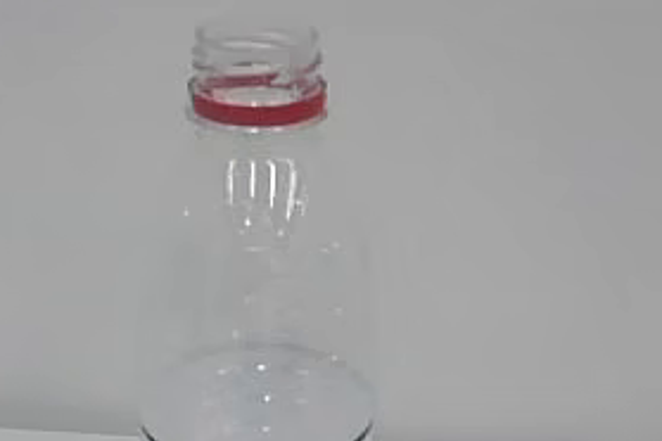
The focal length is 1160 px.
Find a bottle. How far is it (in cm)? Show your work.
Location: (257, 411)
Opposite edges: (143, 416), (373, 416)
Apparent size = 373 - 143 = 230 px
Real size ≈ 5.8 cm
Depth = focal length · real size / apparent size = 1160 · 5.8 / 230 = 29.3 cm
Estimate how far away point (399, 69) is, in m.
0.436
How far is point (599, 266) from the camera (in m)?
0.470
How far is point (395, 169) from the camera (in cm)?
45.7
